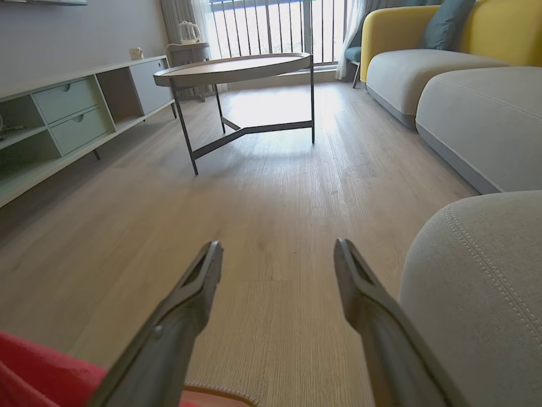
Question: Give me the depth of the seat seen at 524,294. I need it in centimeters.
Answer: 25.5 cm

Question: Give me the depth of the point at 12,61. I need it in centimeters.
Answer: 142.5 cm

Question: Give me the depth of the point at 471,312. I need it in centimeters.
Answer: 30.1 cm

Question: Give me the depth of the point at 145,126. I need it in centimeters.
Answer: 242.2 cm

Question: Give me the depth of the point at 436,87. I need it in centimeters.
Answer: 118.2 cm

Question: Give me the depth of the point at 81,74. I need it in centimeters.
Answer: 140.5 cm

